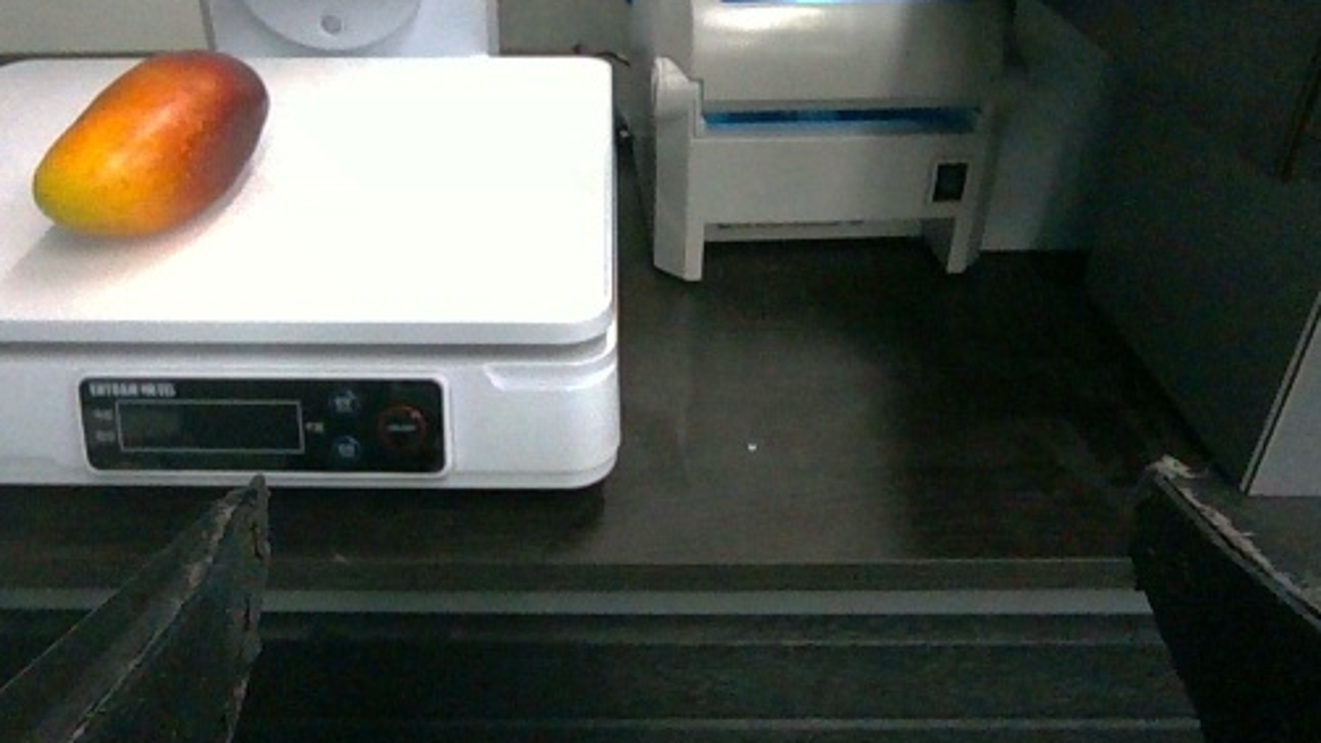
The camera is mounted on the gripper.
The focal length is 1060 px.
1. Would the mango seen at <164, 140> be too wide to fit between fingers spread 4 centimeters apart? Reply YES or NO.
YES
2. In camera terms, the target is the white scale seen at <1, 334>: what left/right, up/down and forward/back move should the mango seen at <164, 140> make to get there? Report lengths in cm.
4.6 centimeters left, 7.3 centimeters down, 3.0 centimeters back
